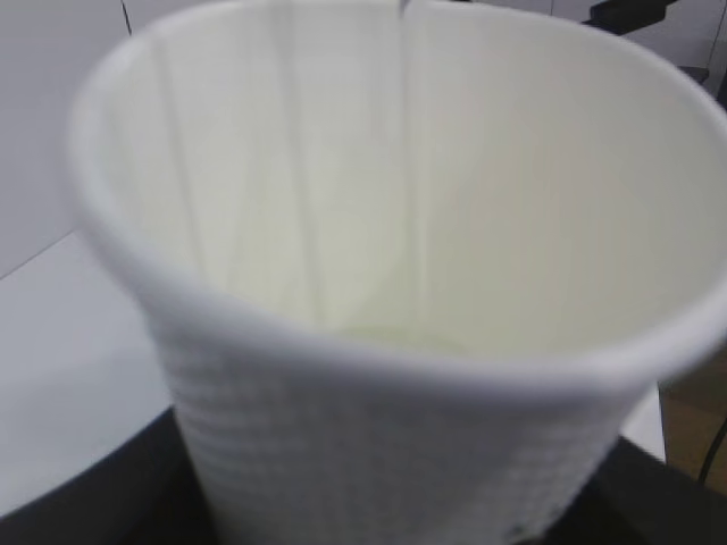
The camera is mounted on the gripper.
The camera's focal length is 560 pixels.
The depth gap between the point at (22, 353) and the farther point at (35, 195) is 0.098 m.
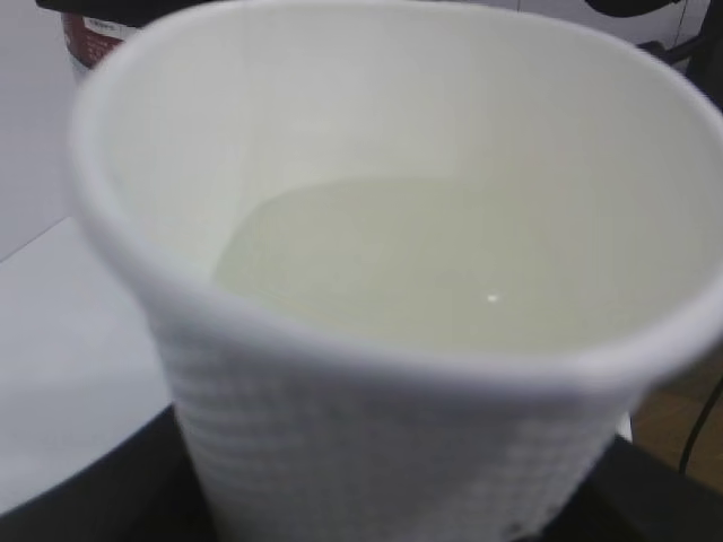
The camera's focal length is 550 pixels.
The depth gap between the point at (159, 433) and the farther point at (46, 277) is 0.483 m.
